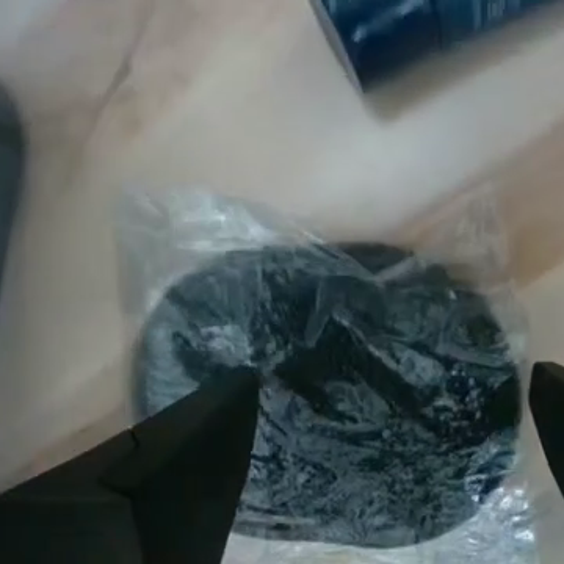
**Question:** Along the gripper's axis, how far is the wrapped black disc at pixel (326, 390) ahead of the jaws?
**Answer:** 0.016 meters.

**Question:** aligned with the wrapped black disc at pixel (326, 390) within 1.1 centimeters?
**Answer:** Nope.

